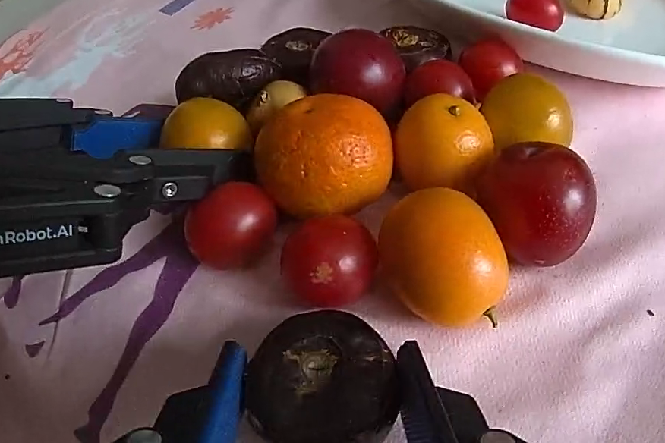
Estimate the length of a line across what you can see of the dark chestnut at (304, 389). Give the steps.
Physical size ≈ 3.7 cm
Edge pixels: (246, 389), (399, 389)
Apparent size = 399 - 246 = 153 px
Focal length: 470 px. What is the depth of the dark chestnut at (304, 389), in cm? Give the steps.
Distance = focal length * physical size / apparent size = 470 * 3.7 / 153 = 11.4 cm
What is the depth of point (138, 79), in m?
0.267
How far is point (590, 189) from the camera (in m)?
0.125
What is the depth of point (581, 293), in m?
0.134
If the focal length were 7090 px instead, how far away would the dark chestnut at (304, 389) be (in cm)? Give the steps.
Distance = focal length * physical size / apparent size = 7090 * 3.7 / 153 = 171.5 cm
